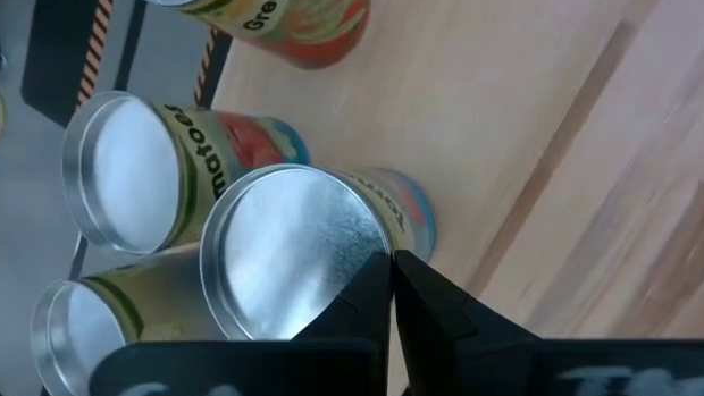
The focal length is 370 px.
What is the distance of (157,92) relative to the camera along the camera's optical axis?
5.130ft

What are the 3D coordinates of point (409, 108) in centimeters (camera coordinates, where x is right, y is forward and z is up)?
(3.1, 19.7, 4.8)

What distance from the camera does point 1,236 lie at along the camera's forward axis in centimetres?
214.7

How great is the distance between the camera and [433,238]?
18.7cm

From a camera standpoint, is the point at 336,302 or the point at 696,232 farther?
the point at 696,232

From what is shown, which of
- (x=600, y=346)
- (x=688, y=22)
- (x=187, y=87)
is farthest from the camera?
(x=187, y=87)

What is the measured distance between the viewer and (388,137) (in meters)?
0.202

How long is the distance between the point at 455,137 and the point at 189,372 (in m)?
0.175

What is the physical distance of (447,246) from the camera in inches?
7.69

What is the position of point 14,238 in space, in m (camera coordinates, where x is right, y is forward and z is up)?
(-1.931, 2.106, -0.234)

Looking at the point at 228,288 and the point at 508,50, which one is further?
the point at 508,50

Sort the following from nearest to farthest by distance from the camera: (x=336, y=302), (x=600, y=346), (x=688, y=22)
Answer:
(x=600, y=346) → (x=336, y=302) → (x=688, y=22)

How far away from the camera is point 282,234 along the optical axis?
4.99 inches

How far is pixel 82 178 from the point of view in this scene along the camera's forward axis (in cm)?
15.7

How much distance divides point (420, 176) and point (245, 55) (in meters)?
0.134

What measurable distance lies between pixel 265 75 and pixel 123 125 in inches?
3.98

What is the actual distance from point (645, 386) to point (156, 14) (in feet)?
6.115

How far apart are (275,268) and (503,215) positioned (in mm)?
118

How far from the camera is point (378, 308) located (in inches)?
2.73

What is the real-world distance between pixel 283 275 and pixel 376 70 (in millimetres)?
127

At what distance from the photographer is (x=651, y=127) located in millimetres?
277

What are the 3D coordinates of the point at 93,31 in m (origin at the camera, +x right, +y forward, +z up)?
(-1.159, 1.661, 0.749)

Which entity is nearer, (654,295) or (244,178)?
(244,178)
